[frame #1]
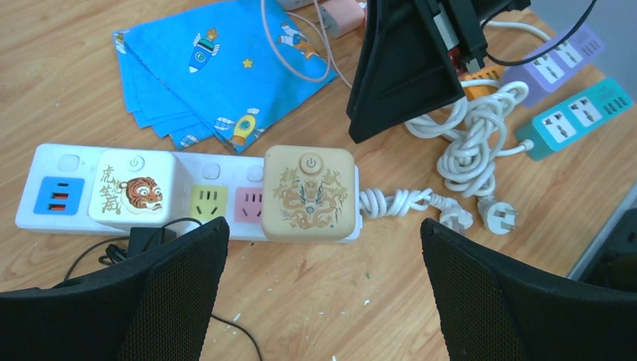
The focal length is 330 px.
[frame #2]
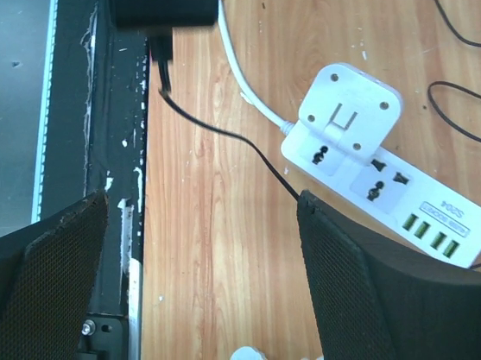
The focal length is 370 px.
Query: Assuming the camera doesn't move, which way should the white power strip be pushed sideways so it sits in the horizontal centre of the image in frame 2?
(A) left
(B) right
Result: A
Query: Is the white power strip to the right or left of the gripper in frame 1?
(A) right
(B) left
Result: B
